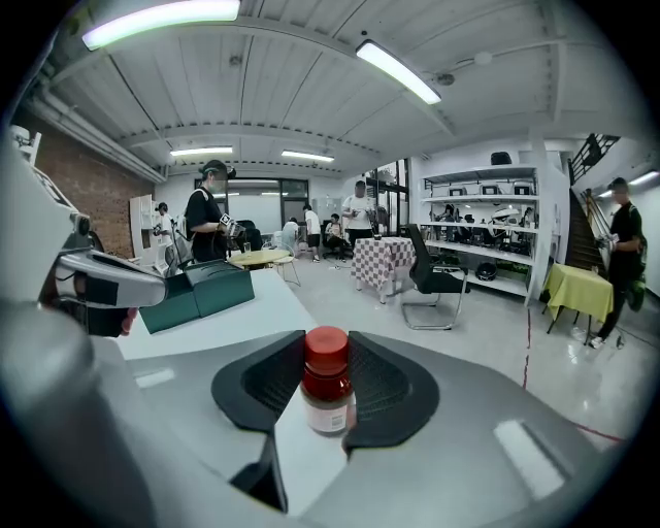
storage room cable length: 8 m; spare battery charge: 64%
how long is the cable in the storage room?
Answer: the storage room cable is 8 m long.
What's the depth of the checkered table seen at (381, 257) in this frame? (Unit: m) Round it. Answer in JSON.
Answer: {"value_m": 1.8}
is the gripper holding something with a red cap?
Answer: yes, there's a red-capped bottle between its jaws.
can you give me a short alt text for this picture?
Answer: a wide fisheye view of a robot gripper at a small bottle in a bright workshop with people in the background.
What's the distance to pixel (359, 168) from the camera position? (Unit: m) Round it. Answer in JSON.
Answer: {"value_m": 4.4}
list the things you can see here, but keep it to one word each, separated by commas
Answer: gripper, bottle, people, tables, chairs, shelves, lights, stairs, box
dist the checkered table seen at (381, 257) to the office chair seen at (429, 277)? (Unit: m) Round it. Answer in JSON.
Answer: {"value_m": 0.7}
